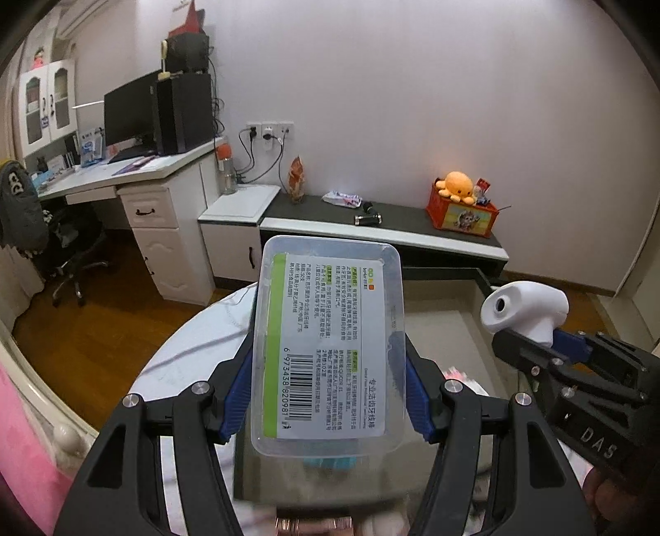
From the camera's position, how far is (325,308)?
0.290ft

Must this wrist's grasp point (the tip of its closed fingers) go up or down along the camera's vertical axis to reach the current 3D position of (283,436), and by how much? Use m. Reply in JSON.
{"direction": "down", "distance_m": 0.021}

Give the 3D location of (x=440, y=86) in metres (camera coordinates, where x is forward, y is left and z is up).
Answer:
(0.866, -0.550, 0.872)

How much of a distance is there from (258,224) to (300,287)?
1.010m

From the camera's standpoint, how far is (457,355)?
0.255m

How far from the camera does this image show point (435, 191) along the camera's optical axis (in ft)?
3.613

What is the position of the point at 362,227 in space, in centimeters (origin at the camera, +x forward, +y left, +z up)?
(106.3, -16.3, 18.8)

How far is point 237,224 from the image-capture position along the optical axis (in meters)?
1.033

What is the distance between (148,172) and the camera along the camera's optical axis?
28.74 inches

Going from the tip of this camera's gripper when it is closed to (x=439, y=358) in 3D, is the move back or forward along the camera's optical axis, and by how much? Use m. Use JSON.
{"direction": "forward", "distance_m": 0.123}

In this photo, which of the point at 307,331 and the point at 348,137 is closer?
the point at 307,331

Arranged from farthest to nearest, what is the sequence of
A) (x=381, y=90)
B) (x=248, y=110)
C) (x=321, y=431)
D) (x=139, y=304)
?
(x=139, y=304) > (x=248, y=110) > (x=381, y=90) > (x=321, y=431)

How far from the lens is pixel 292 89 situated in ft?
3.176

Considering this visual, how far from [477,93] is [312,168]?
95.3 cm

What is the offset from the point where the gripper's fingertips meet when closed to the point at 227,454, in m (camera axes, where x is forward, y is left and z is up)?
(0.034, 0.082, -0.123)

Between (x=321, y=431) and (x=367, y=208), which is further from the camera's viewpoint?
(x=367, y=208)

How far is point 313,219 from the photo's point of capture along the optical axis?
1.095 m

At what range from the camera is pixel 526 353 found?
9.7cm

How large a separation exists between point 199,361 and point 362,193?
121.2 cm

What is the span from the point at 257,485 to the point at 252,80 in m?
1.384

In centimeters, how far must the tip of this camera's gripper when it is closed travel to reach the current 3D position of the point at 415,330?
19.2

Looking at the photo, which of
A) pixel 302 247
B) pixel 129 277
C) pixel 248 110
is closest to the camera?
pixel 302 247

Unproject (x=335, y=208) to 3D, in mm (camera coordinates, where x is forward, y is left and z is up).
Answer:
(1187, -53, 303)

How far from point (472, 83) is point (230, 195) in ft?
4.472

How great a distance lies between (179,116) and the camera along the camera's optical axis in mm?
788

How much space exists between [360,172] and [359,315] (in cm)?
125.1

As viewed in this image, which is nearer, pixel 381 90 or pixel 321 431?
pixel 321 431
